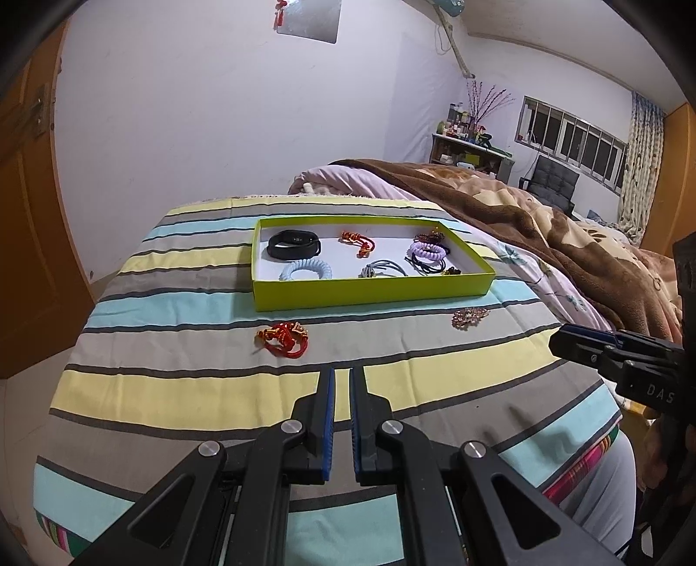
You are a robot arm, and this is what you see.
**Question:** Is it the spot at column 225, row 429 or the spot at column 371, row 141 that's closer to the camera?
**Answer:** The spot at column 225, row 429.

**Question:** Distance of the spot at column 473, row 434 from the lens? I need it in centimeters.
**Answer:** 16.5 centimetres.

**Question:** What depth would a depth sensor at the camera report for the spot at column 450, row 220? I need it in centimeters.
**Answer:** 49.9 centimetres.

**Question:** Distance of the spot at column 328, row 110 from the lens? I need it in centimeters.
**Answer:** 128.9 centimetres.

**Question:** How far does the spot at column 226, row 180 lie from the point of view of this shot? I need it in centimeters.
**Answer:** 116.3 centimetres.

